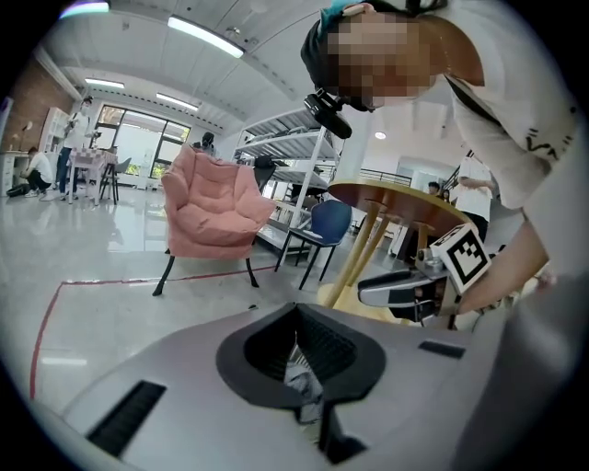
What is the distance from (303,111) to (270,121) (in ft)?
2.331

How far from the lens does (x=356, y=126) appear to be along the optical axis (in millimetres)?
1433

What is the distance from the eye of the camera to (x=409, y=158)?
17.079 feet

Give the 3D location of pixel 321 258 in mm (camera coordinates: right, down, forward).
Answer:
(354, 273, 1725)

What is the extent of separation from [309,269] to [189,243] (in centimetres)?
84.7

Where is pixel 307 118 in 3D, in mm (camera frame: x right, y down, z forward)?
(195, -1626, 1560)

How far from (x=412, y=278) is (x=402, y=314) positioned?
69 millimetres

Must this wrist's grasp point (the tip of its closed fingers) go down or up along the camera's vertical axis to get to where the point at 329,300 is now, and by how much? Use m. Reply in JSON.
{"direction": "down", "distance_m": 0.177}

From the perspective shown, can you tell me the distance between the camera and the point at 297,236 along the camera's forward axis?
46.26 inches

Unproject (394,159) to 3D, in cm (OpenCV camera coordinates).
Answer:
(503.2, -385.9, 552.8)

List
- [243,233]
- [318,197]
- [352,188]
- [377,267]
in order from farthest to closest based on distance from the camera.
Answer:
[318,197] → [377,267] → [243,233] → [352,188]

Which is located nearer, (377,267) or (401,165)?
(377,267)

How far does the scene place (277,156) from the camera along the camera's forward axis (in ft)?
7.709

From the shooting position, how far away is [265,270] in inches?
49.03

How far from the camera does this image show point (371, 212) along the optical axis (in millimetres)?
454

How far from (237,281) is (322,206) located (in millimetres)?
1107

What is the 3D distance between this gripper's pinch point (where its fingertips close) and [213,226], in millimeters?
650

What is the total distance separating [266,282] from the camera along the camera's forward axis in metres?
1.064

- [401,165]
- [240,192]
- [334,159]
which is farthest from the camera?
[401,165]

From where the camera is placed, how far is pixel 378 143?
5760 mm

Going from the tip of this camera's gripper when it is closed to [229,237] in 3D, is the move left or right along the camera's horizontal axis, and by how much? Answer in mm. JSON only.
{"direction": "left", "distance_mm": 339}

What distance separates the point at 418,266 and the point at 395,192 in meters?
0.177

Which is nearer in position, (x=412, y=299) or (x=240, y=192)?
(x=412, y=299)

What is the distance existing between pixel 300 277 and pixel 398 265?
2266mm

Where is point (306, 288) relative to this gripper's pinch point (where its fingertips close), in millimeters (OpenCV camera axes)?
(108, 400, 1055)

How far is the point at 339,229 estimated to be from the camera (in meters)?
1.343

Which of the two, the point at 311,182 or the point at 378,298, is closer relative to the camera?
the point at 378,298
